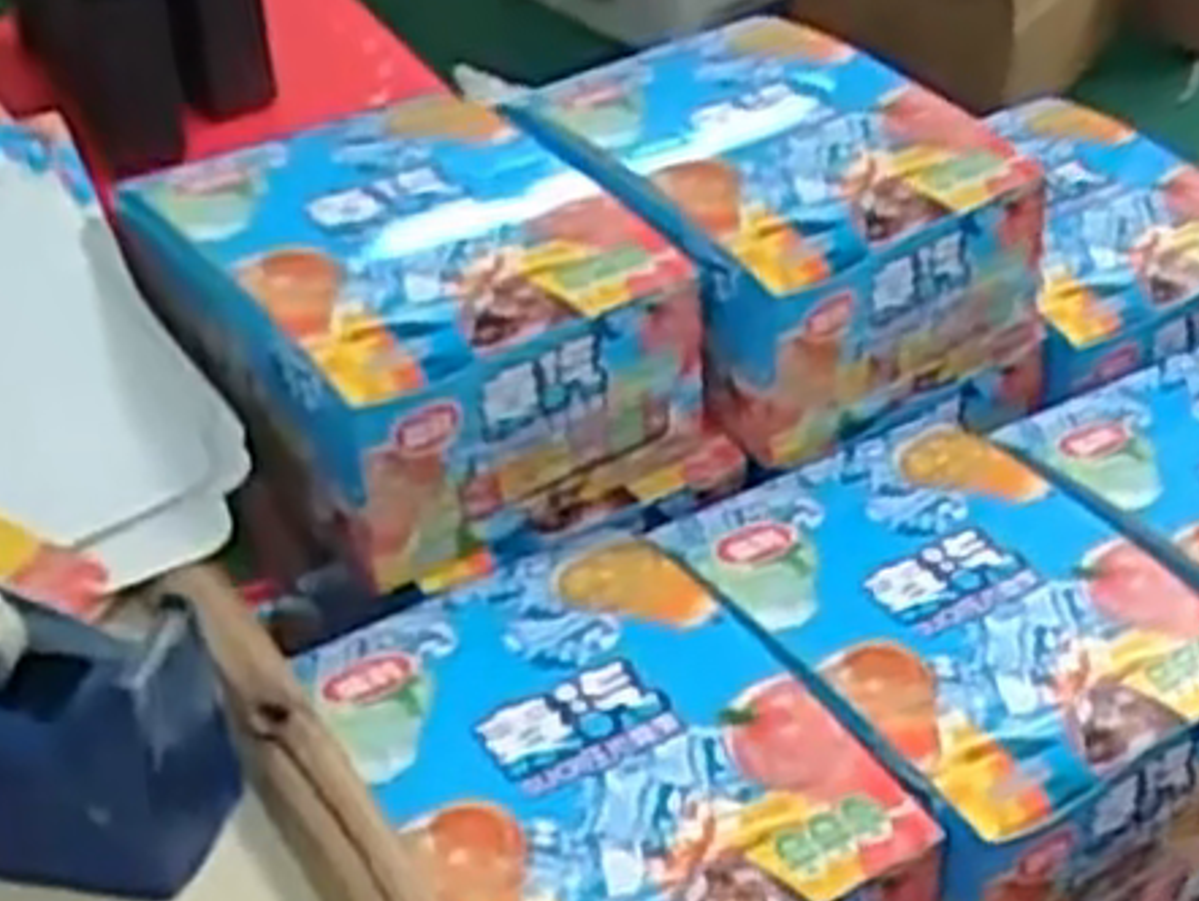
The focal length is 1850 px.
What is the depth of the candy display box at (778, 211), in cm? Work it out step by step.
Opposite edges: (726, 26), (996, 417)
Actual span ≈ 21.0 cm
Apparent span = √((996 - 726)² + (417 - 26)²) = 475 px
Depth = focal length · actual span / apparent span = 1850 · 21.0 / 475 = 81.8 cm
